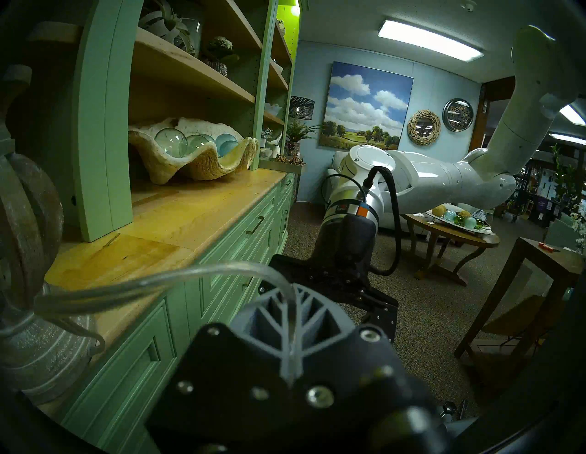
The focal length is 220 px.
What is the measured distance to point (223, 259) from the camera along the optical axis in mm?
539

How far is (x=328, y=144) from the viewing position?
10.710ft

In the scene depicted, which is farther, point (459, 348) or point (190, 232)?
point (459, 348)

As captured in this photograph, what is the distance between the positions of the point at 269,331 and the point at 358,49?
3.797 meters

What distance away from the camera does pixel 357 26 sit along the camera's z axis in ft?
7.145

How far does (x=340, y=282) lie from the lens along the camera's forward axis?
0.230 m

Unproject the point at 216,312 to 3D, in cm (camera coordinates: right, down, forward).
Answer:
(-19.1, 21.2, 54.3)

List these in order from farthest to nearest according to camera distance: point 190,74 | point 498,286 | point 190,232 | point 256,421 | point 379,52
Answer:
point 379,52 → point 498,286 → point 190,74 → point 190,232 → point 256,421

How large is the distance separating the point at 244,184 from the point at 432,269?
1979 mm

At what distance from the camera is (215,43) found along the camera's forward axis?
696 millimetres

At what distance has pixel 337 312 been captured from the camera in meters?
0.092

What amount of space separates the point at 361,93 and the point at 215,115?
2.688m

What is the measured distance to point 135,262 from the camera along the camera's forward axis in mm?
282

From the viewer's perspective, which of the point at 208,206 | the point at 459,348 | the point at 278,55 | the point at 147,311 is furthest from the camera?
the point at 278,55

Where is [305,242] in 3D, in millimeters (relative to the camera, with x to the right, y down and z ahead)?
(138, 149, 2222)

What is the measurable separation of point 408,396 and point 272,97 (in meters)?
2.058

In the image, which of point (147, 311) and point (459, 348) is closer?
point (147, 311)

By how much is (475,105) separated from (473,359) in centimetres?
359.3

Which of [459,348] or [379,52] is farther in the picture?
[379,52]

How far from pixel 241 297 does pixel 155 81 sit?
0.833 meters

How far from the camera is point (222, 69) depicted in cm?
74.3

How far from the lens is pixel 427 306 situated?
1.512 metres

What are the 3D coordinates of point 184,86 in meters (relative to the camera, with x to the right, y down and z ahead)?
(-0.412, -0.541, 0.771)
